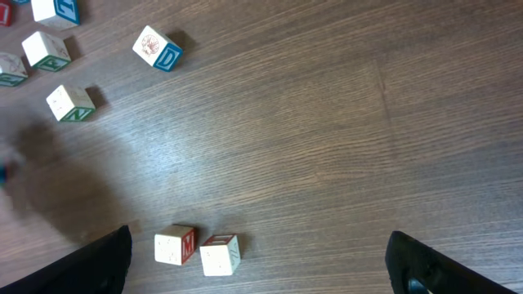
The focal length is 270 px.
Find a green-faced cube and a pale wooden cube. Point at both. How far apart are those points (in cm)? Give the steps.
Green-faced cube: at (44, 46), depth ≈ 29.5 cm
Pale wooden cube: at (157, 49), depth ≈ 26.2 cm
Difference in the image plane ≈ 14.1 cm
Depth difference = 29.5 − 26.2 = 3.3 cm
Total distance = √(difference in the image plane² + depth difference²) = √(14.1² + 3.3²) = 14.5 cm
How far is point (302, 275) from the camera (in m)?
0.27
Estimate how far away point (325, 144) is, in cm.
25.8
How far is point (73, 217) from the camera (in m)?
0.33
